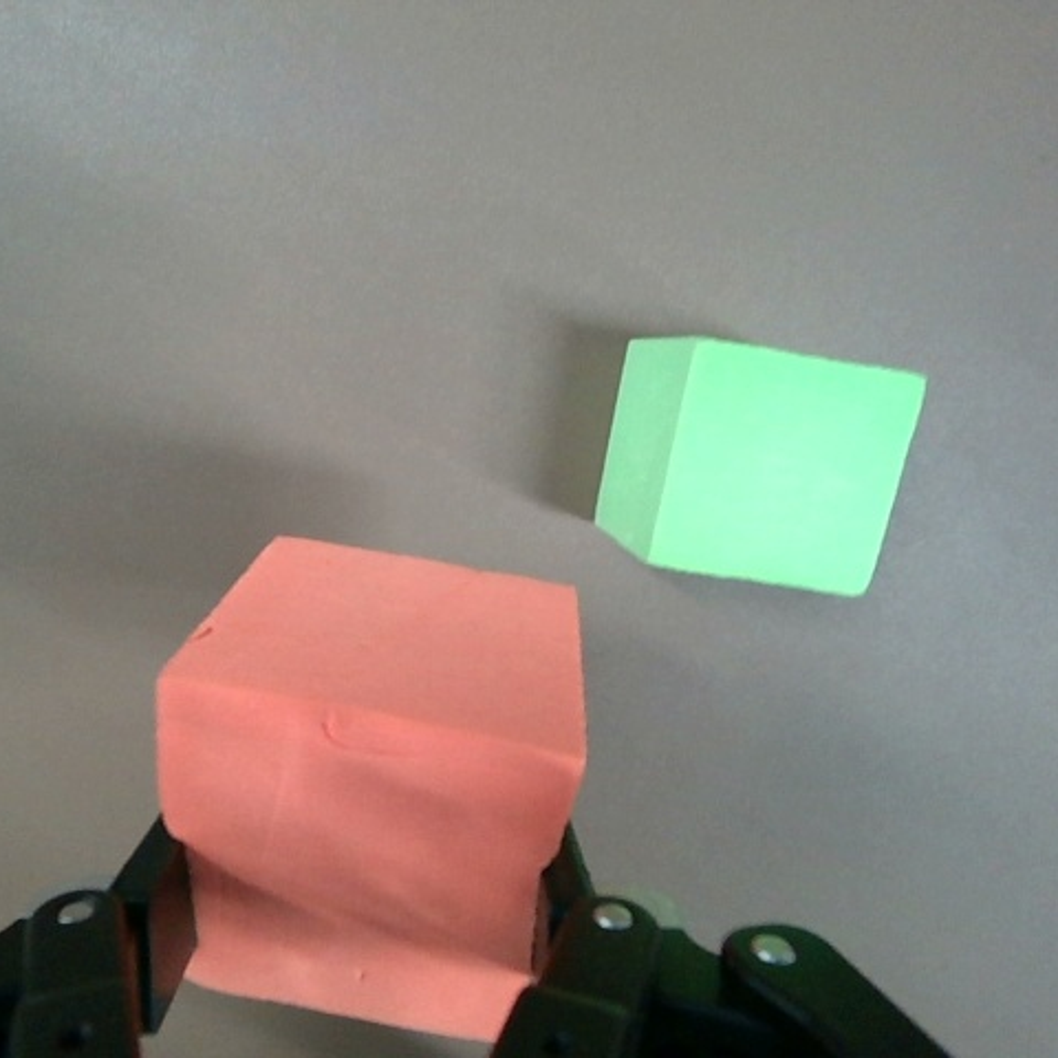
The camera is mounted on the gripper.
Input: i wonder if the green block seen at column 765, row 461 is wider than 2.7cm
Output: yes
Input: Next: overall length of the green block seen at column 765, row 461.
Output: 8.9cm
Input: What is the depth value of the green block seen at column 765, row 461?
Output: 21.1cm
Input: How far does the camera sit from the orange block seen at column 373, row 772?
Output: 11.8cm
